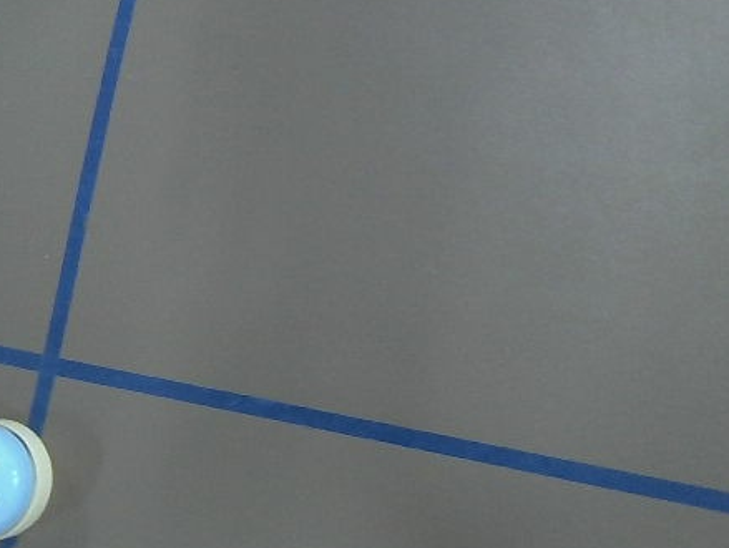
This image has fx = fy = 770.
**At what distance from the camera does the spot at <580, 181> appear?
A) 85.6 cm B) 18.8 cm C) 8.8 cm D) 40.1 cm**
D

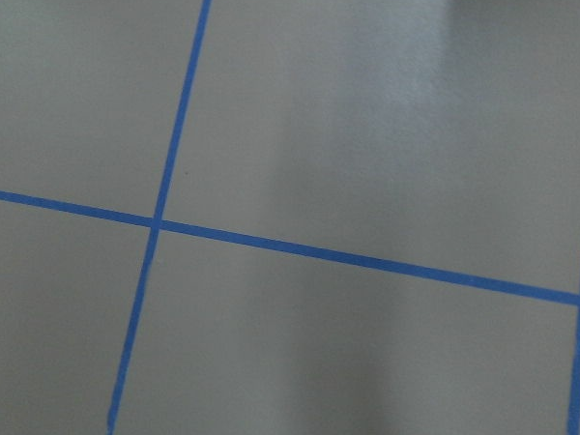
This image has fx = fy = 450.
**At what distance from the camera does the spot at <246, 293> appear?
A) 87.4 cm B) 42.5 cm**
B

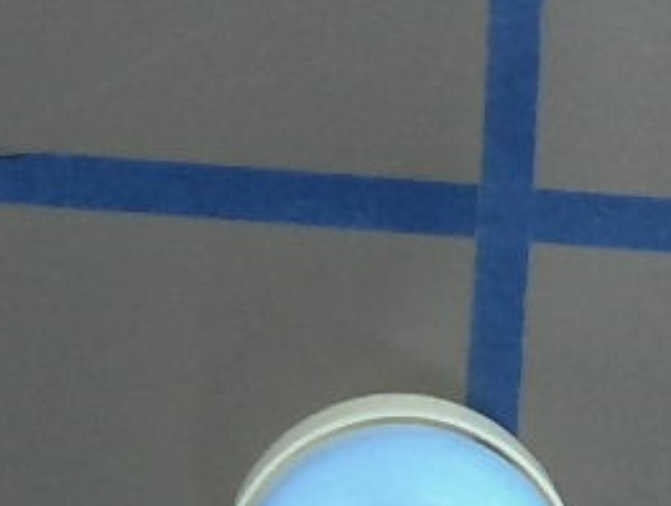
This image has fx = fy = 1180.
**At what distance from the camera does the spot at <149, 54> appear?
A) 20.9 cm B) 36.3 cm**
A

